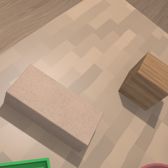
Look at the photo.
For the box at 54,108 versus the cube at 148,82, the deeper object is the cube.
For the surface at 67,12 versus the surface at 63,74, the deeper object is the surface at 67,12.
For the surface at 1,95 versus the surface at 94,55, the deeper object is the surface at 94,55.
For the surface at 45,27 versus the surface at 17,89, the deeper object is the surface at 45,27.
The surface at 106,45 has a depth from the camera of forty-nine centimetres.
Going straight from the cube at 148,82 to the box at 54,108 covers seventeen centimetres.
The direct distance between the surface at 106,45 and the surface at 17,89 works out to twenty-four centimetres.
